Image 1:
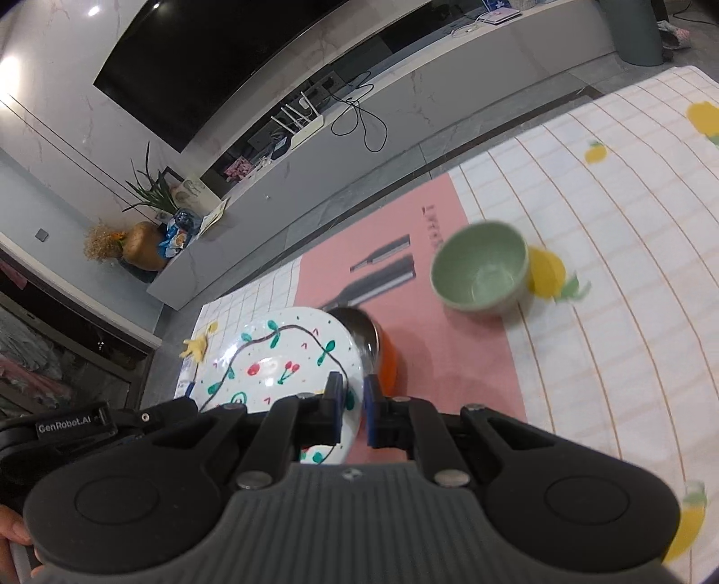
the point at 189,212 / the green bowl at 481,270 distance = 1.876 m.
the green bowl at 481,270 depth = 0.323 m.
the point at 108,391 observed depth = 2.047 m.
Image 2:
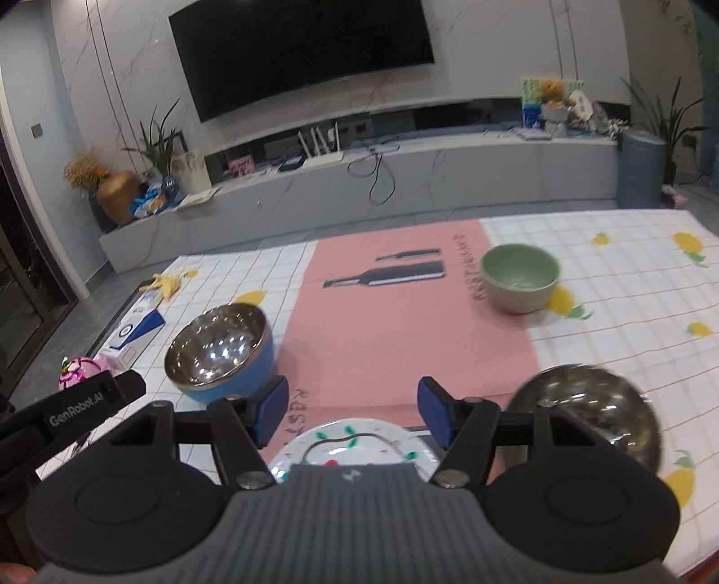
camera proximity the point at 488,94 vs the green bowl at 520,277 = The green bowl at 520,277.
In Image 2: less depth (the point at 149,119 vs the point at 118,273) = The point at 149,119.
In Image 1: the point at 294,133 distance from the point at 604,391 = 1.627 m.
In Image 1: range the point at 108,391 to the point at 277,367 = 2.731 m.
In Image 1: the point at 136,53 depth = 0.988 m.
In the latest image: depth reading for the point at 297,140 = 1.611 m.
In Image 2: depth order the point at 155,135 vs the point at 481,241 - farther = The point at 155,135.
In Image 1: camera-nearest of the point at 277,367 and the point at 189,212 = The point at 277,367.
